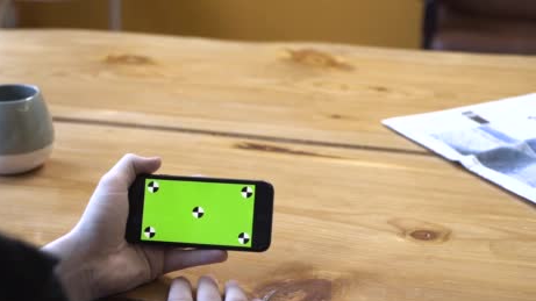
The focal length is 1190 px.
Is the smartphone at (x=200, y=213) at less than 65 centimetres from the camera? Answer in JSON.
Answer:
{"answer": false}
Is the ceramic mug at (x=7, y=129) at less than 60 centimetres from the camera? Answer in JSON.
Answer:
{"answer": false}
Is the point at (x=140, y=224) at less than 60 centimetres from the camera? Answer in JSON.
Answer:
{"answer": false}
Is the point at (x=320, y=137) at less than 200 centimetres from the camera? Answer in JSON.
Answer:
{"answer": true}
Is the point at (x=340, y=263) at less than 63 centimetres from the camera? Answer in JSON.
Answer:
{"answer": false}
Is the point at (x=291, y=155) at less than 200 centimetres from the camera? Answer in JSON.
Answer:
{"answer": true}
